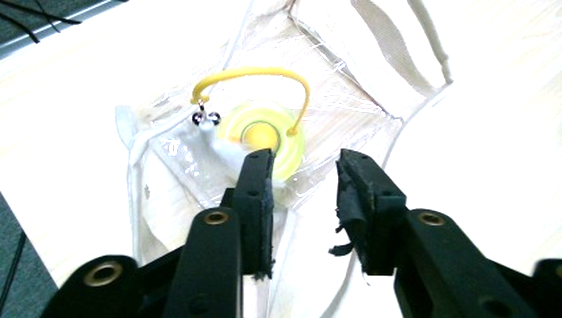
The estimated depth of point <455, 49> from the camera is 401 millimetres.
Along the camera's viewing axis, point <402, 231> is 74 millimetres out.
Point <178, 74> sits 341 millimetres from the camera.
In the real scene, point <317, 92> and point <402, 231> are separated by 299 millimetres, point to point.
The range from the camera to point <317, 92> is 356 millimetres.
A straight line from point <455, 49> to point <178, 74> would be 377 millimetres long.
